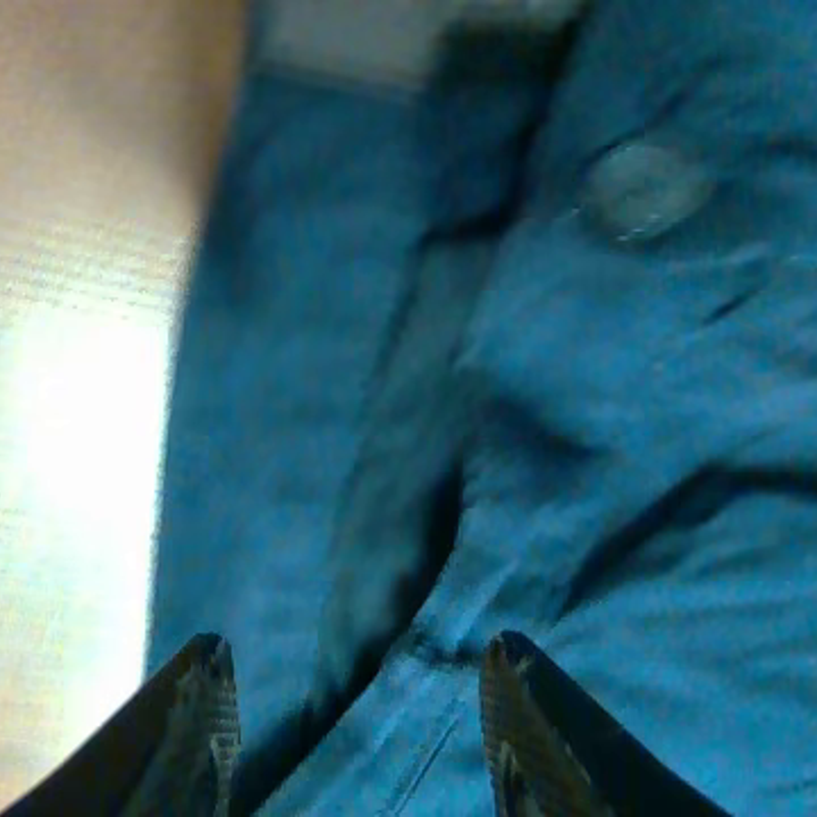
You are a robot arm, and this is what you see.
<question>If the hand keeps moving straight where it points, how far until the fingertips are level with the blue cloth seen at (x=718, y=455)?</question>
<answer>6.4 centimetres.</answer>
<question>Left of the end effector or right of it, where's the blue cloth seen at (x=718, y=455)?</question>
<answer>Right.</answer>
